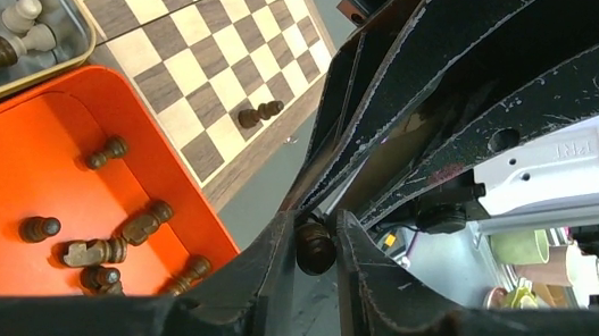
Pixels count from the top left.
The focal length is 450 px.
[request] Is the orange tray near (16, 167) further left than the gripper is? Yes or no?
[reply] yes
